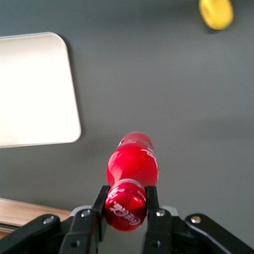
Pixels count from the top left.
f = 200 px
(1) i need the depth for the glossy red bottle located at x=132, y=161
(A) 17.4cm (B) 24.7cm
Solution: (A) 17.4cm
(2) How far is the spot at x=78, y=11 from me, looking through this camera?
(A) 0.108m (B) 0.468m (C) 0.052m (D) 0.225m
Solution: (B) 0.468m
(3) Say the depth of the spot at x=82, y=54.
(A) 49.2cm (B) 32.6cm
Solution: (A) 49.2cm
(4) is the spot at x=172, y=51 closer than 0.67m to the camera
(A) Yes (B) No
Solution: (A) Yes
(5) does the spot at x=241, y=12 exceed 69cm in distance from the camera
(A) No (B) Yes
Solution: (A) No
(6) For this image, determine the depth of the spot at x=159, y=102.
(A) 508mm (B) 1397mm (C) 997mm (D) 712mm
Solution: (A) 508mm
